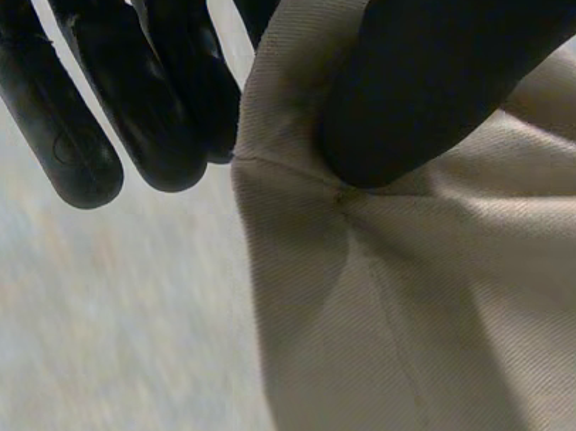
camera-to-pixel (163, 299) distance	27.1 inches.
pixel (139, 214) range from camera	27.1 inches.
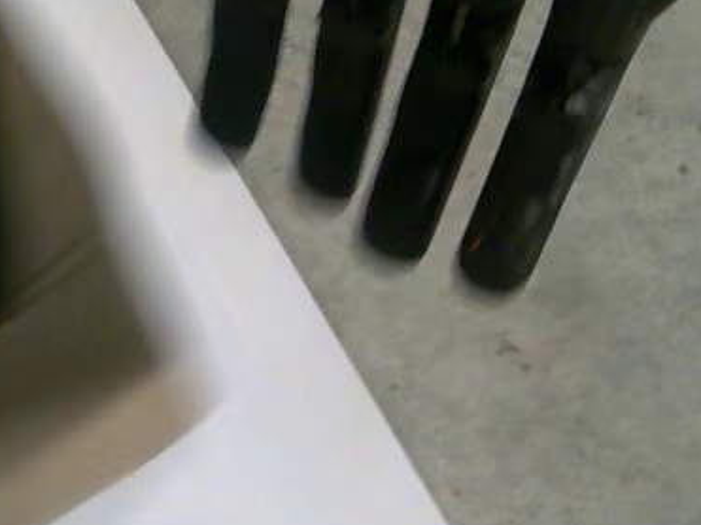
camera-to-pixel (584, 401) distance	21.9 inches.
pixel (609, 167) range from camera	21.1 inches.
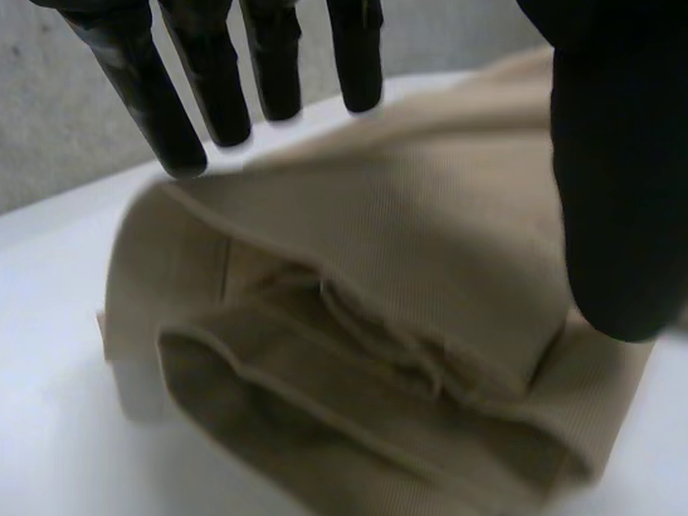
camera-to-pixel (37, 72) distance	21.6 inches.
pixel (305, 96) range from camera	30.9 inches.
